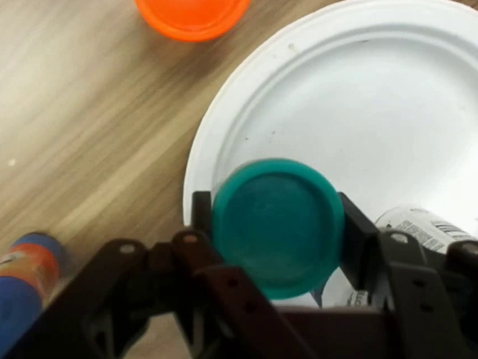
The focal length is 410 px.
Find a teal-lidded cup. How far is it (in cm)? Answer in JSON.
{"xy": [278, 212], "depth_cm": 14.9}
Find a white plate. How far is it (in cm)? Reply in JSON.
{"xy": [390, 92], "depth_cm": 24.0}
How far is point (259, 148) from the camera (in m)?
0.241
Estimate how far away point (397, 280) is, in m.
0.097
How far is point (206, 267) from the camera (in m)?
0.103
